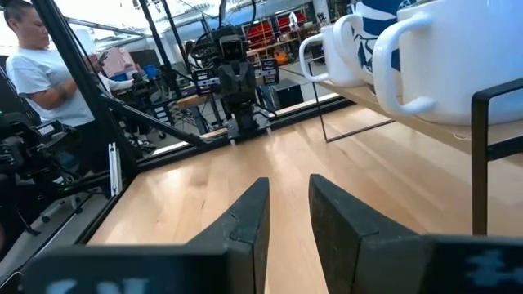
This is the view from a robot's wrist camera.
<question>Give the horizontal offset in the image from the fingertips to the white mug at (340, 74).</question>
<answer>From here, 0.102 m right.</answer>
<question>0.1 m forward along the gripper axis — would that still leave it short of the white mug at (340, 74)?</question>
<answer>yes</answer>
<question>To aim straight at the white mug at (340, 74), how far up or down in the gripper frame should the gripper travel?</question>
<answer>Just 0.019 m up.</answer>
